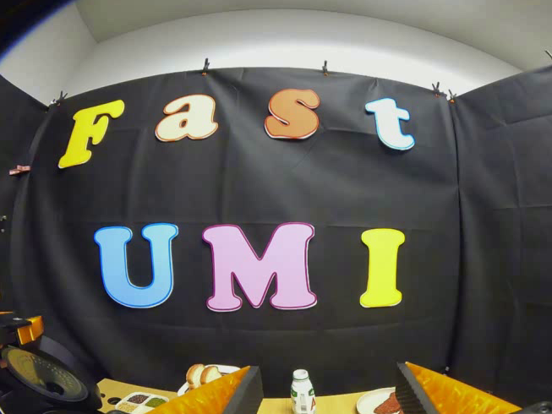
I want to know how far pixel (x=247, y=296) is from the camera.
roughly 32.5in
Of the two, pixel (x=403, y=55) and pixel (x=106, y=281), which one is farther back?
pixel (x=403, y=55)
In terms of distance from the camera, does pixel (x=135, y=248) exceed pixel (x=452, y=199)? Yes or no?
no
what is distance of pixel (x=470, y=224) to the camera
roughly 36.0in
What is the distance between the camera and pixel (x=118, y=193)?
roughly 33.6in
